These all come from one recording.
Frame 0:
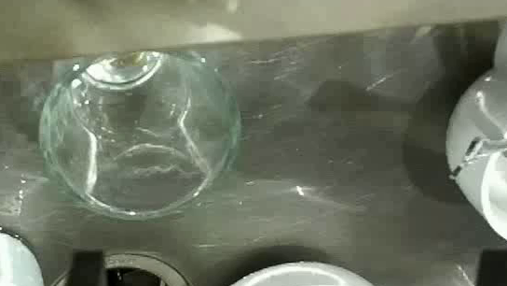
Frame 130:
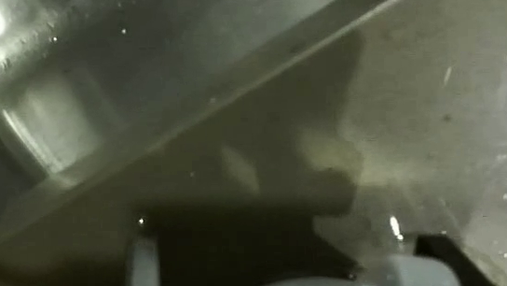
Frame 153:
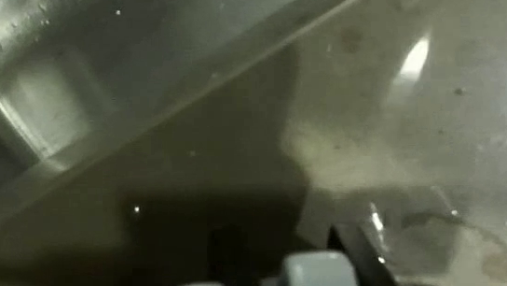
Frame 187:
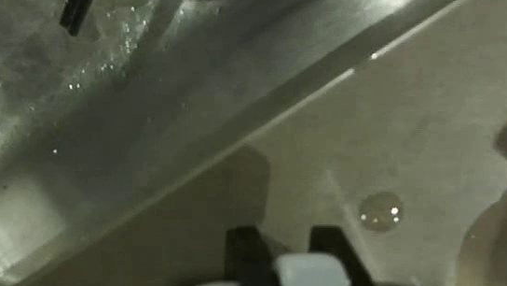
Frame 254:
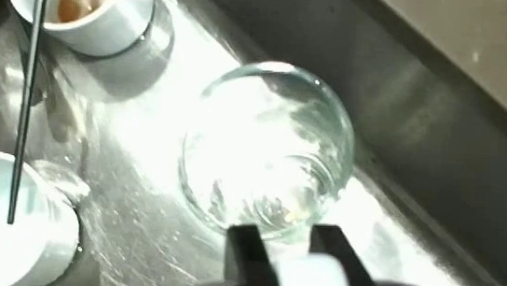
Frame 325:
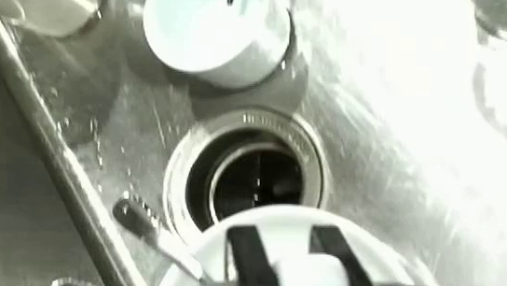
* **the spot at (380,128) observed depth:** 46 centimeters
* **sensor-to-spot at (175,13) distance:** 47 centimeters
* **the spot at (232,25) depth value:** 46 centimeters
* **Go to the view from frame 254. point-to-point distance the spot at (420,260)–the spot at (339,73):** 13 centimeters
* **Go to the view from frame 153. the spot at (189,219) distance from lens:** 18 centimeters
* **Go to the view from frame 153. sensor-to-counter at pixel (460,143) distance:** 18 centimeters
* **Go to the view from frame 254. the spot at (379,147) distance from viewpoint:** 42 centimeters
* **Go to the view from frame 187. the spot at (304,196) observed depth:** 19 centimeters
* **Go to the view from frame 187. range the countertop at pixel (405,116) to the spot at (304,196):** 3 centimeters
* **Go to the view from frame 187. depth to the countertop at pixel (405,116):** 19 centimeters
